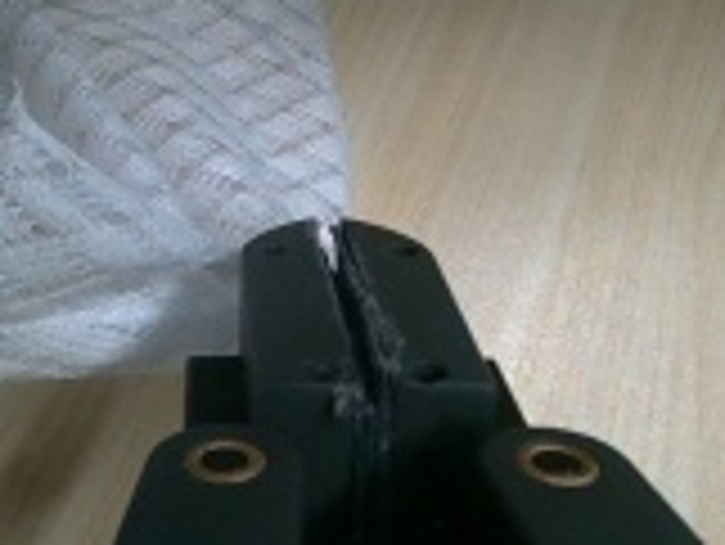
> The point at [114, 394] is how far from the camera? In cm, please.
10.9
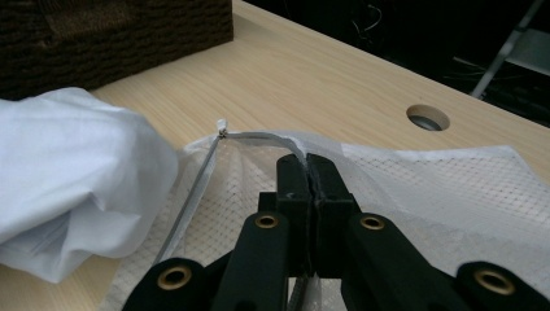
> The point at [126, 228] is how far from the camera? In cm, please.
16.1
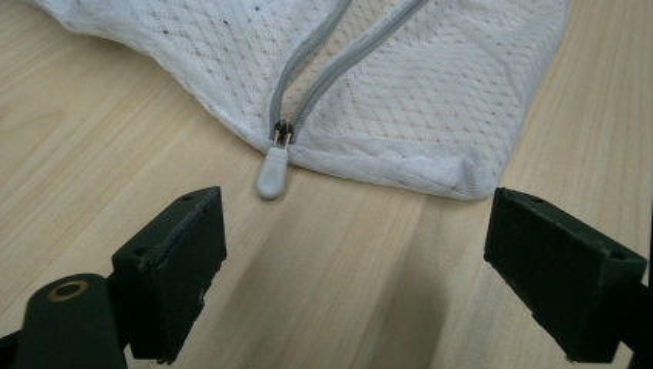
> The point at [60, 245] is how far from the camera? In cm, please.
11.8
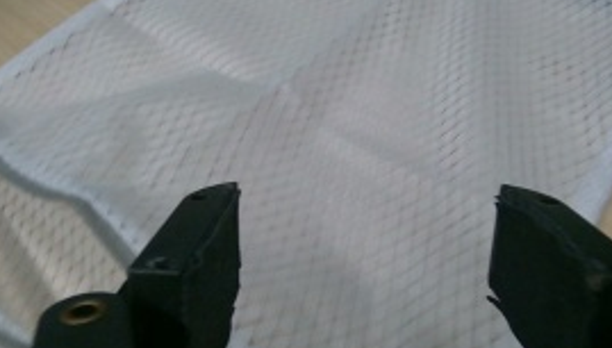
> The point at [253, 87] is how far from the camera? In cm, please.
24.5
